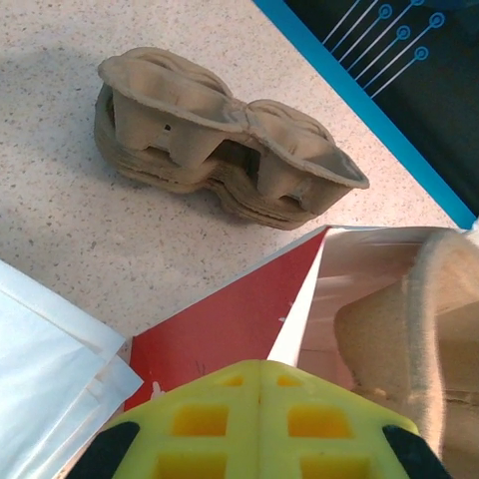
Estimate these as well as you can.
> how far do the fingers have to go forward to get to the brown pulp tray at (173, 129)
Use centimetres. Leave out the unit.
19.6
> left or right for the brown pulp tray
left
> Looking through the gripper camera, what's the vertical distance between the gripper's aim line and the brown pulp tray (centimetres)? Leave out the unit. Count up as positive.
2.0
